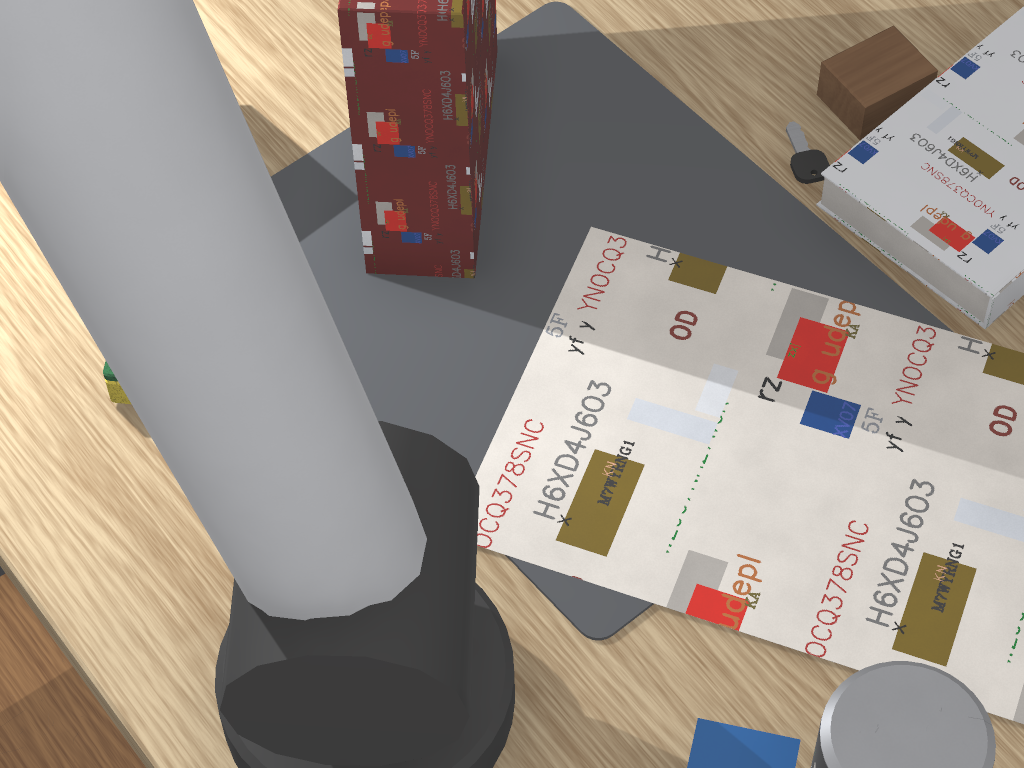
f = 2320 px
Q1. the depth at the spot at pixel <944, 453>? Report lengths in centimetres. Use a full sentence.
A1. The depth of the spot at pixel <944, 453> is 118.4 cm.

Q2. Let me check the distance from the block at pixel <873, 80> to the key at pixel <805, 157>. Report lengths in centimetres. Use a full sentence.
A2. The distance separating the block at pixel <873, 80> and the key at pixel <805, 157> is roughly 5.7 cm.

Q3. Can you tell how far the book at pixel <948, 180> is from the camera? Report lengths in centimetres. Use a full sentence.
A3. From the viewpoint of this photo, the book at pixel <948, 180> is 125.4 cm away.

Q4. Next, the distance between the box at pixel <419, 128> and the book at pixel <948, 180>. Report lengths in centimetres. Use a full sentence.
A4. The box at pixel <419, 128> and the book at pixel <948, 180> are 30.0 cm apart.

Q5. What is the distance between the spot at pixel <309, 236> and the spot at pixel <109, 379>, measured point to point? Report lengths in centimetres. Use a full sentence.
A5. In the real scene, the spot at pixel <309, 236> and the spot at pixel <109, 379> are separated by 14.8 cm, point to point.

